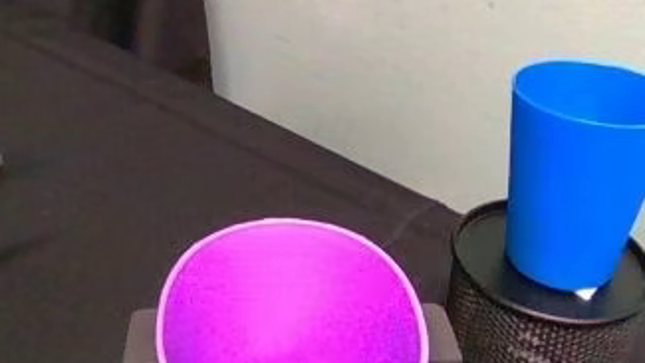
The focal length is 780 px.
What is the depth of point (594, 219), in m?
0.301
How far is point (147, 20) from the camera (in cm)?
107.0
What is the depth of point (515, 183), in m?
0.322
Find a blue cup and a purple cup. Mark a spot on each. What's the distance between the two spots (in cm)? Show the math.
Blue cup: pixel (592, 125), depth: about 28.1 cm
Purple cup: pixel (292, 328), depth: about 17.3 cm
Gap in the image plane: about 12.3 cm
Depth gap = 28.1 - 17.3 = 10.8 cm
Straight-line distance = sqrt(gap in the image plane^2 + depth gap^2) = sqrt(12.3^2 + 10.8^2) = 16.4 cm
